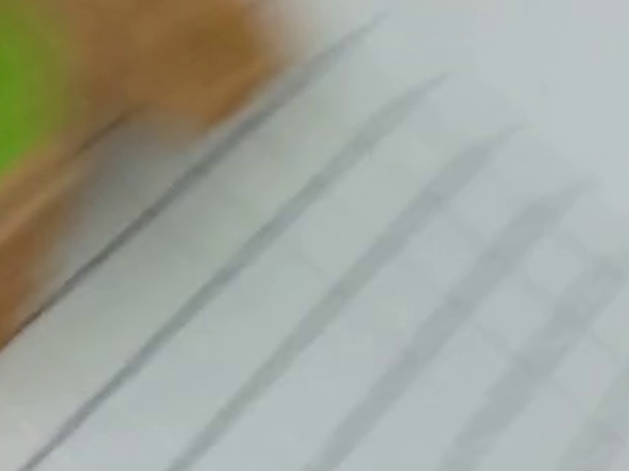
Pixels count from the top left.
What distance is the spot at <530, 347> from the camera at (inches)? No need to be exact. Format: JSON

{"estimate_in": 26}

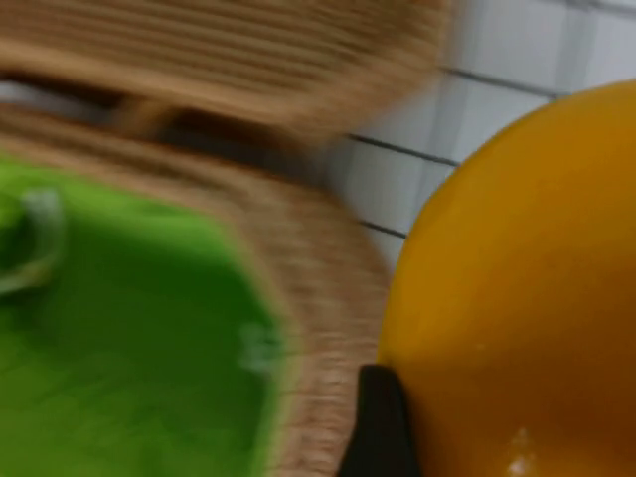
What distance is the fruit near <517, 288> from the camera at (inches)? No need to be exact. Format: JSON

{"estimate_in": 4}

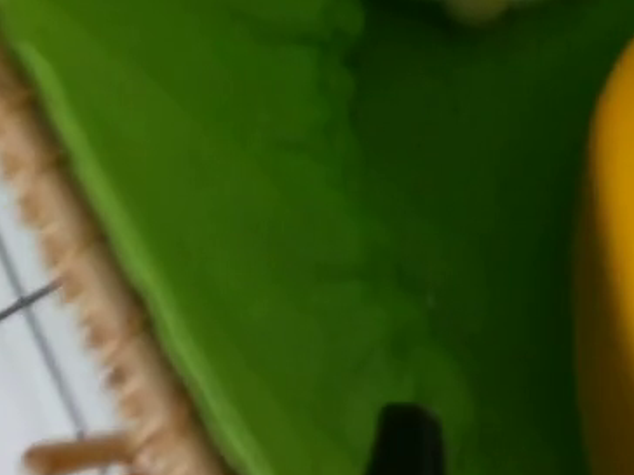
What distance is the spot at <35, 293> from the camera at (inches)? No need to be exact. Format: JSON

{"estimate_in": 12}

